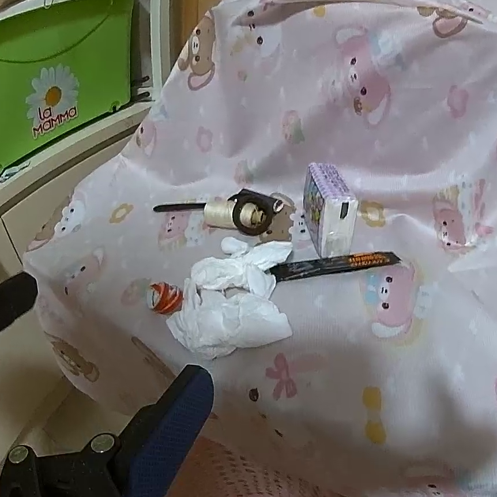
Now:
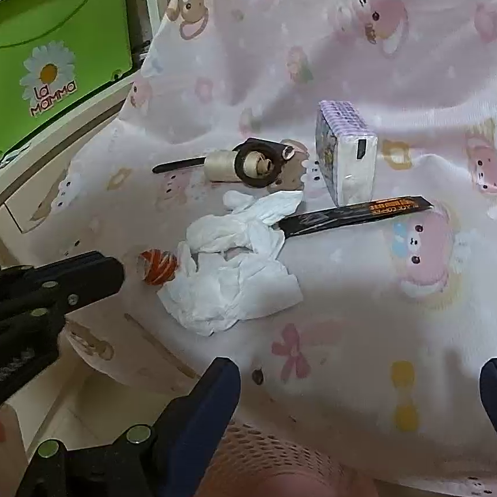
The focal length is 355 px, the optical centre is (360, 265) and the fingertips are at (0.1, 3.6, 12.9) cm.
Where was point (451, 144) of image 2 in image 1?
[421, 206]
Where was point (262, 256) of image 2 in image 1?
[257, 296]
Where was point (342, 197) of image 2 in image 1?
[325, 250]
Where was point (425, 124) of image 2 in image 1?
[399, 188]
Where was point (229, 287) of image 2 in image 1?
[231, 320]
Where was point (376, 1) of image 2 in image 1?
[365, 78]
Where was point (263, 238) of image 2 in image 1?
[258, 281]
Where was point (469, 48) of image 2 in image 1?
[441, 123]
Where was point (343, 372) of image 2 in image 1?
[324, 394]
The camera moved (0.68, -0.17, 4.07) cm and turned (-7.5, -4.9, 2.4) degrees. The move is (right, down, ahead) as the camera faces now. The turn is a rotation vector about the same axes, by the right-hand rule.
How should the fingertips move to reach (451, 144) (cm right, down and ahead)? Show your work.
In image 1: (421, 206)
Lens distortion: small
With the camera's turn undone = (421, 206) rotated by (7.5, 4.9, -2.4) degrees = (452, 152)
Shift in y = 152 - 144 = 8 px, too small to triangulate
Depth by eye ≈ 26.0 cm
Right of the camera ≈ 7.1 cm
Down from the camera ≈ -9.5 cm
From the fingertips = (right, down, depth) - fingertips = (7.1, -9.5, 26.0) - (0.1, 3.6, 12.9) = (7.0, -13.1, 13.1) cm
Would closing now pinch that exact spot? no
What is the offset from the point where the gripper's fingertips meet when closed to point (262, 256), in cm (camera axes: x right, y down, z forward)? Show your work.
In image 1: (257, 296)
Lens distortion: small
With the camera's turn undone = (257, 296) rotated by (7.5, 4.9, -2.4) degrees = (290, 253)
Shift in x = 290 - 262 = 28 px
Pixels from centre = 290 - 360 = -70 px
Depth = (focal length · move right - pixels from centre · move ahead) / shift = (355 · 0.68 - (-70) · 4.07) / 28 = (241.4 - (-284.9)) / 28 = 526.3 / 28 = 18.8 cm
Right of the camera ≈ -5.4 cm
Down from the camera ≈ -0.5 cm
From the fingertips = (right, down, depth) - fingertips = (-5.4, -0.5, 18.8) - (0.1, 3.6, 12.9) = (-5.5, -4.1, 5.9) cm
Would closing now pinch that exact spot? no
